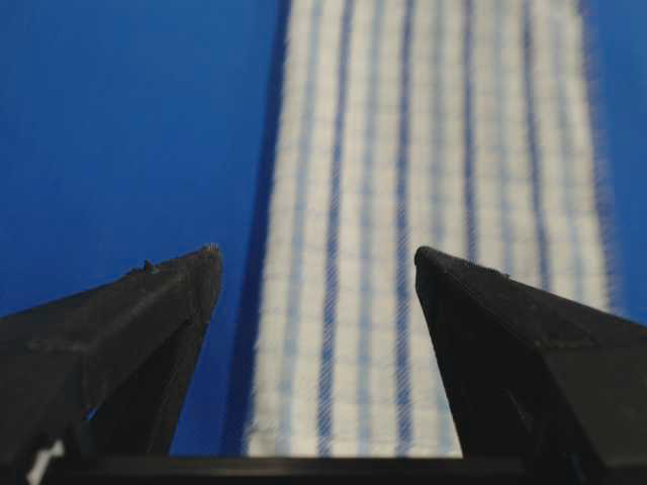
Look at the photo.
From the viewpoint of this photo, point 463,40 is 0.28m away.
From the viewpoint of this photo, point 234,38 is 0.28m away.
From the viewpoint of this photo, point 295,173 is 0.26m away.
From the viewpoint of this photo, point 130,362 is 0.11m away.
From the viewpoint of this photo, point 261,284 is 0.24m away.
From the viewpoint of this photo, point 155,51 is 0.27m away.
